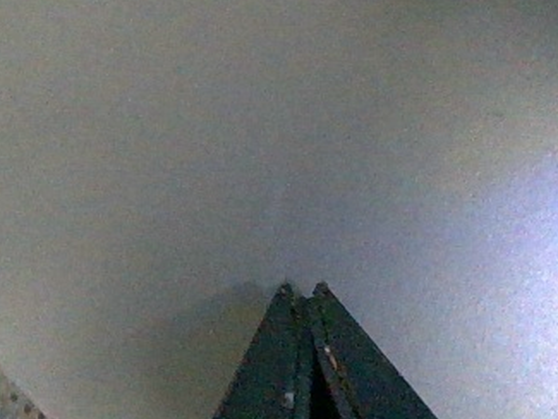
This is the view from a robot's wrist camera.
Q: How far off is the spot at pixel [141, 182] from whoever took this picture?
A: Around 11.1 centimeters.
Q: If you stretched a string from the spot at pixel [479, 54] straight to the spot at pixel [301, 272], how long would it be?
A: Around 4.5 centimeters.
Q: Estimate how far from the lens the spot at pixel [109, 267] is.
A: Around 11.0 centimeters.
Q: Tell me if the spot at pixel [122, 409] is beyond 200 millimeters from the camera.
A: No.
